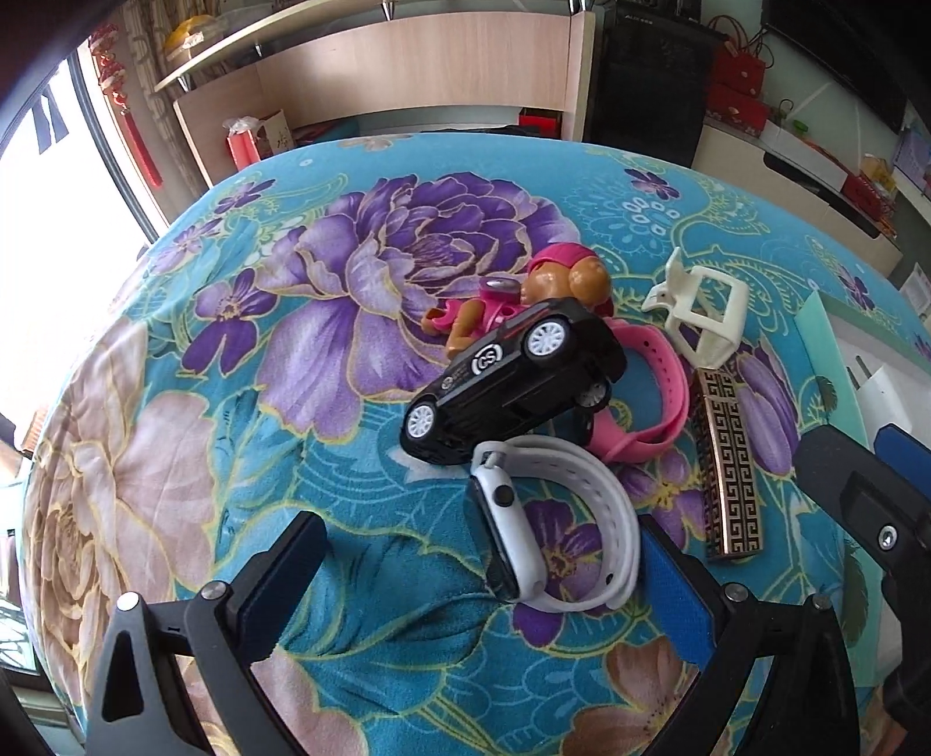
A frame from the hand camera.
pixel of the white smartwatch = <547, 524>
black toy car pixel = <512, 378>
